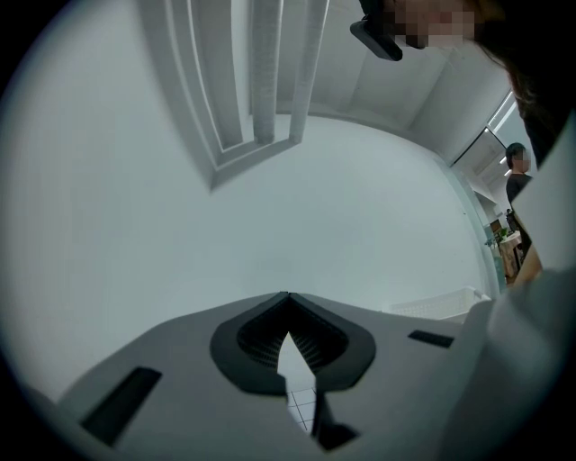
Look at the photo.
larger camera distance pixel x=255, y=251 or pixel x=177, y=246:
pixel x=255, y=251
pixel x=387, y=293 to pixel x=177, y=246 dist:
85.0 centimeters
depth separation pixel x=250, y=258 to pixel x=224, y=125:
17.3 centimeters
camera-to-pixel x=304, y=270 distance:
51.6 centimeters
